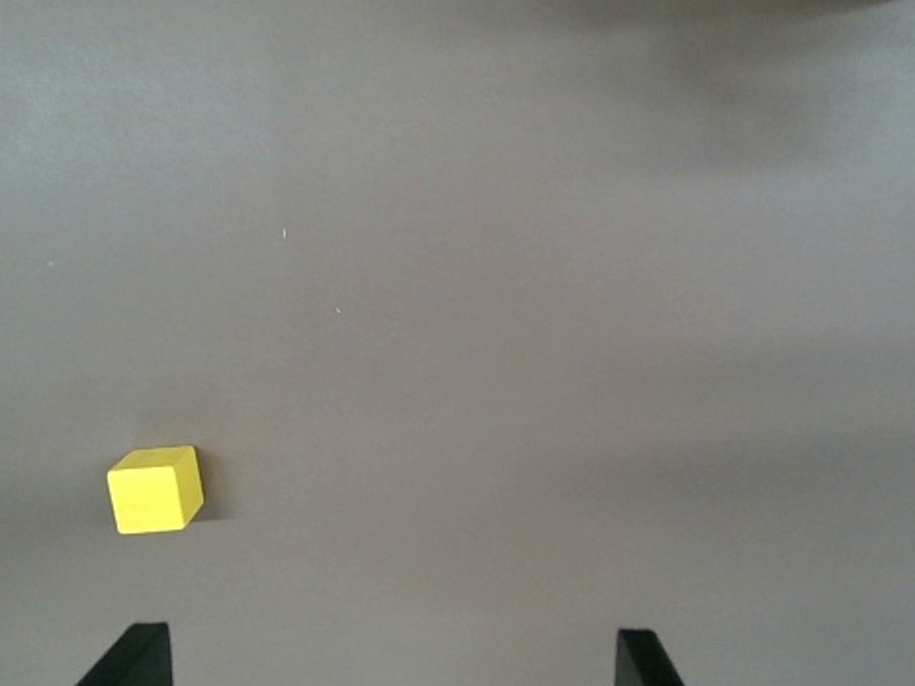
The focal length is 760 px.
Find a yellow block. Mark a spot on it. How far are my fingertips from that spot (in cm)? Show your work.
Where the fingertips would meet: pixel (400, 647), depth ≈ 16.4 cm
Yellow block: pixel (157, 485), depth ≈ 53.8 cm
Ahead = object depth - fingertip depth = 53.8 - 16.4 = 37.4 cm
Right of the fingertips ≈ -19.8 cm
Down from the fingertips ≈ 2.1 cm
Straight-line distance = sqrt(ahead^2 + right^2 + down^2) = sqrt(37.4^2 + (-19.8)^2 + 2.1^2) = 42.4 cm
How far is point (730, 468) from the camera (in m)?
0.593
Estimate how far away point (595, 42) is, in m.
0.524
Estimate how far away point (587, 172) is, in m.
0.544
